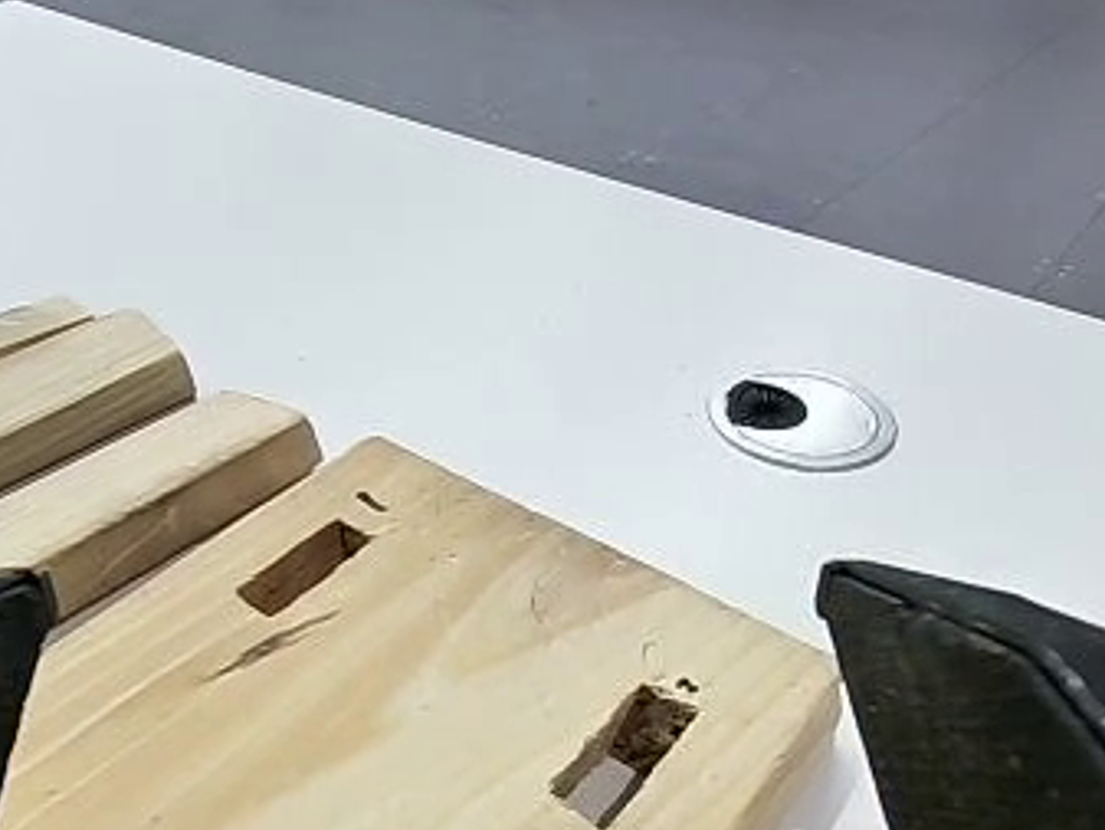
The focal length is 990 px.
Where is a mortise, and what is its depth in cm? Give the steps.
Position in the image: (329, 542)
Endpoints: (252, 605), (355, 529)
Size in the image = sqrt((355 - 252)**2 + (605 - 529)**2) = 128 px
Actual size ~ 3.3 cm
Distance = focal length * actual size / size in the image = 990 * 3.3 / 128 = 25.5 cm
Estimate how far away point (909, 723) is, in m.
0.082
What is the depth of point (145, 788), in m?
0.189
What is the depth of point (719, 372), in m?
0.345
